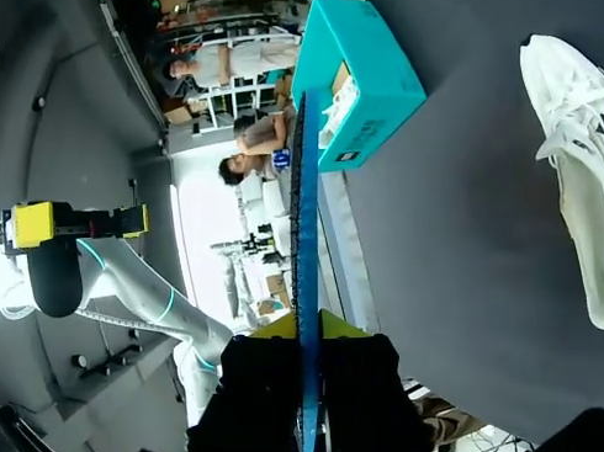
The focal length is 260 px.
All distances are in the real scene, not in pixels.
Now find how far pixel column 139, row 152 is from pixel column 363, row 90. approx. 554.3 centimetres
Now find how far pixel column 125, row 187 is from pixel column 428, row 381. approx. 510.3 centimetres
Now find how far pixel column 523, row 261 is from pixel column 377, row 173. approx. 42.8 centimetres
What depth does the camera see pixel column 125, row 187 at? approx. 396.6 centimetres
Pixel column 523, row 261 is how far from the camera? approx. 26.0 centimetres
